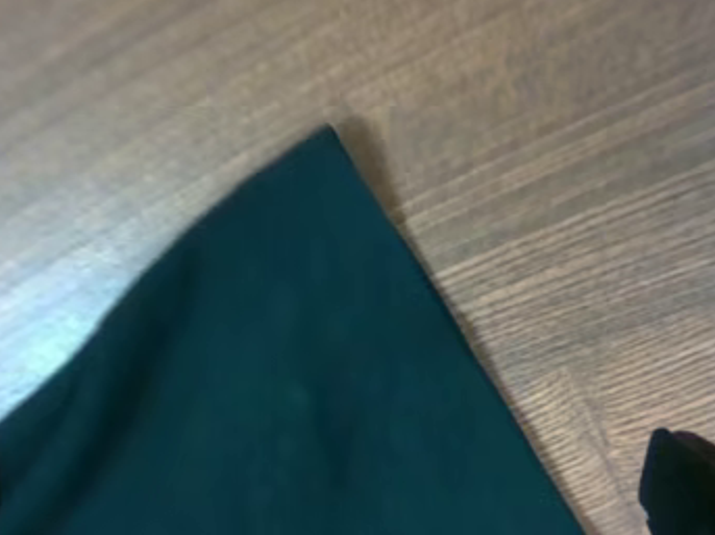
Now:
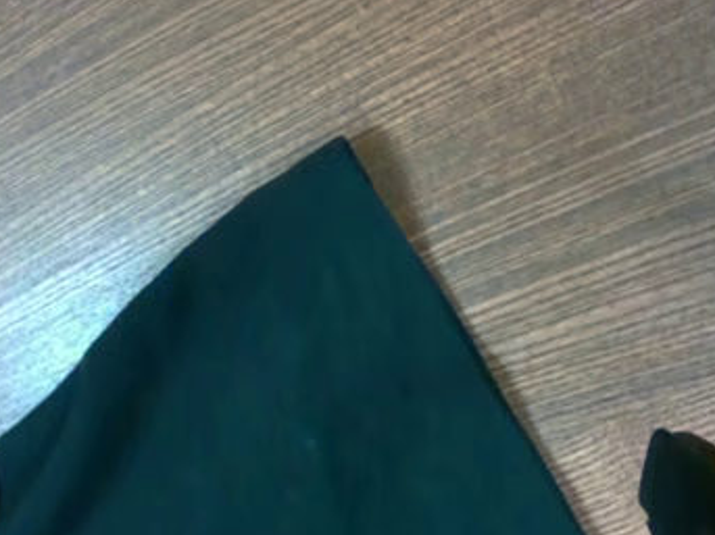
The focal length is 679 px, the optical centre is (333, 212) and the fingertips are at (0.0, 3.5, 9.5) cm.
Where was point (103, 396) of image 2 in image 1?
[113, 365]
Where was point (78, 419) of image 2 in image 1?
[89, 388]
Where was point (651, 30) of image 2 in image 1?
[590, 30]
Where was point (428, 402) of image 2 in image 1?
[405, 359]
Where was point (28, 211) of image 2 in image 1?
[43, 198]
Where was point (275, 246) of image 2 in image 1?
[270, 223]
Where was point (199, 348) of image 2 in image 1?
[201, 317]
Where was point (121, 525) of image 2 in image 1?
[130, 483]
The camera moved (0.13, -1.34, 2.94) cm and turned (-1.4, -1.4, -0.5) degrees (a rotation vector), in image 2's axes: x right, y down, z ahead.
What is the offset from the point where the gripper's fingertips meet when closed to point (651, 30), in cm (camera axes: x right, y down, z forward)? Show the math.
Match in image 1: (590, 30)
Lens distortion: small
Without the rotation = (590, 30) rotated by (1.4, 1.4, 0.5) degrees = (613, 13)
Shift in x = 613 - 651 = -38 px
Pixels from centre = 613 - 333 = 280 px
Depth = (focal length * move right - pixels from centre * move ahead) / shift = (679 * 0.13 - 280 * 2.94) / (-38) = (88.27 - 823.2) / (-38) = -734.93 / (-38) = 19.3 cm
Right of the camera = (x - centre x) * depth / focal length = (651 - 333) * 19.3 / 679 = 9.0 cm
Down from the camera = (y - centre y) * depth / focal length = (30 - 212) * 19.3 / 679 = -5.2 cm
Offset = (right, down, depth) - fingertips = (9.0, -5.2, 19.3) - (0.0, 3.5, 9.5) = (9.0, -8.7, 9.8) cm
Between the fingers? no
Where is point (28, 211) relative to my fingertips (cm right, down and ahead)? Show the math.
Match in image 1: (43, 198)
Lens distortion: small
Without the rotation = (43, 198) rotated by (1.4, 1.4, 0.5) degrees = (62, 179)
Shift in x = 62 - 28 = 34 px
Pixels from centre = 62 - 333 = -271 px
Depth = (focal length * move right - pixels from centre * move ahead) / shift = (679 * 0.13 - (-271) * 2.94) / 34 = (88.27 - (-796.74)) / 34 = 885.01 / 34 = 26.0 cm
Right of the camera = (x - centre x) * depth / focal length = (28 - 333) * 26.0 / 679 = -11.7 cm
Down from the camera = (y - centre y) * depth / focal length = (211 - 212) * 26.0 / 679 = 0.0 cm
Offset = (right, down, depth) - fingertips = (-11.7, 0.0, 26.0) - (0.0, 3.5, 9.5) = (-11.7, -3.5, 16.5) cm
Between the fingers? no
